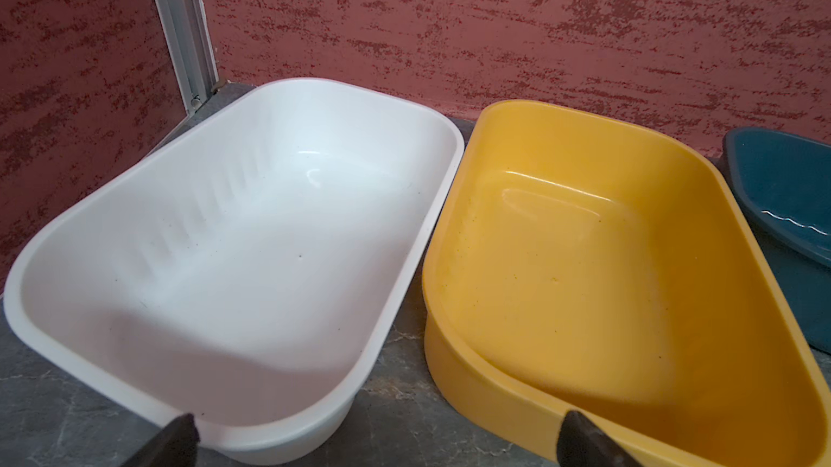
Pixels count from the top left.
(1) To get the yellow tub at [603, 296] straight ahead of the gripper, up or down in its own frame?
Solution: down
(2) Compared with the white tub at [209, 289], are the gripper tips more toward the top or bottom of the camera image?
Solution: bottom
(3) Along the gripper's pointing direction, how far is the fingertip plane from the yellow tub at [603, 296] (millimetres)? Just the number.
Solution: 136
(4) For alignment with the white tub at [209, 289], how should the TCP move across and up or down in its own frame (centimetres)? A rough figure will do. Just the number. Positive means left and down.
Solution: +10, +5
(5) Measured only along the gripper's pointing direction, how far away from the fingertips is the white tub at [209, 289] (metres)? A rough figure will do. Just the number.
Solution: 0.13
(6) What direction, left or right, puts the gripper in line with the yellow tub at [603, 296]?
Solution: right
